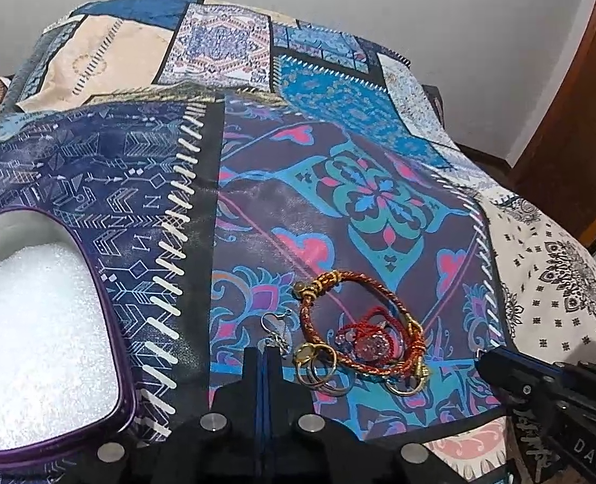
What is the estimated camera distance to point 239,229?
0.528ft

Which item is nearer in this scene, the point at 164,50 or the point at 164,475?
the point at 164,475

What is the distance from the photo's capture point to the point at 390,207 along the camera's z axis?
192 mm

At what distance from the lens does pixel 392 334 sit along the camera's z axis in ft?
0.509

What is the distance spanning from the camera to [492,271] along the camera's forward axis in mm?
209

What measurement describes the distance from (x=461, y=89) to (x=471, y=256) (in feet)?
5.625

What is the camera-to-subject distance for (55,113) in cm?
17.9

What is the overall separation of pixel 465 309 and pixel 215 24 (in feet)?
2.030

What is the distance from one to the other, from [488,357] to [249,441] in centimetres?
15.3

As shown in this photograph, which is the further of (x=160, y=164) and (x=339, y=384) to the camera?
(x=160, y=164)

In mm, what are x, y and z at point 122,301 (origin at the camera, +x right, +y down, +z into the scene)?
(-72, 24, 121)

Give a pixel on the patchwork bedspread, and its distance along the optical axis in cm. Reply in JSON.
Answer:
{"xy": [359, 208], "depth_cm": 18.2}

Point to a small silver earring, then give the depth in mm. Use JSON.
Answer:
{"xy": [276, 329], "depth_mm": 138}

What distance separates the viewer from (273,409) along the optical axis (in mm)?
82

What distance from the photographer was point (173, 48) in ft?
1.474

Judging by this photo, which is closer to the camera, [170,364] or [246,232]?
[170,364]

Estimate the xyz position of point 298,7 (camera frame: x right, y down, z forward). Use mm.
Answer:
(30, -965, 1099)

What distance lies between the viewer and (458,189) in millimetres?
262

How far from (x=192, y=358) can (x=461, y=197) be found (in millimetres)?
226
